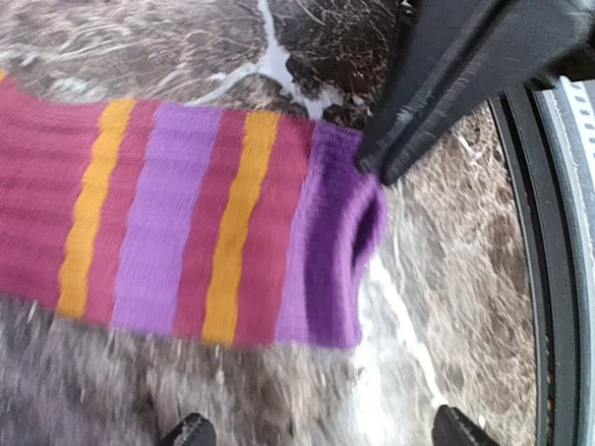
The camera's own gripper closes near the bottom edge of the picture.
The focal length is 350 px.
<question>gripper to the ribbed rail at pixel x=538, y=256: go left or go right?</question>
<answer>right</answer>
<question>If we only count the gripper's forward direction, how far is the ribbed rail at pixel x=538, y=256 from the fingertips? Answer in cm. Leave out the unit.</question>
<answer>8</answer>
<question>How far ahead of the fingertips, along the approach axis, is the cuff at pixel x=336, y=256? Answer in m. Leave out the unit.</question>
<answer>0.04</answer>
